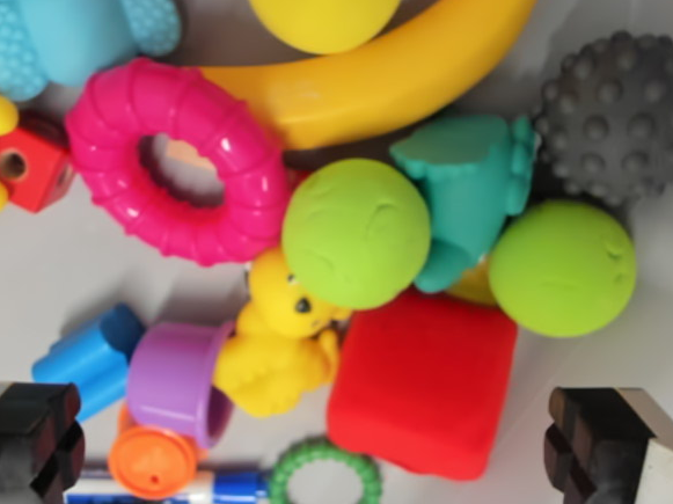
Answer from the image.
From the viewpoint of this photo, the surface at x=343, y=457 is 32 centimeters away.
The surface at x=419, y=351 is at a depth of 27 centimeters.
Relative to the camera, the surface at x=222, y=147 sits at a depth of 22 centimeters.
The surface at x=147, y=51 sits 24 centimeters from the camera.
From where the picture was taken, the surface at x=264, y=241 is about 25 centimeters away.
The surface at x=264, y=241 lies at a distance from the surface at x=425, y=31 of about 11 centimeters.
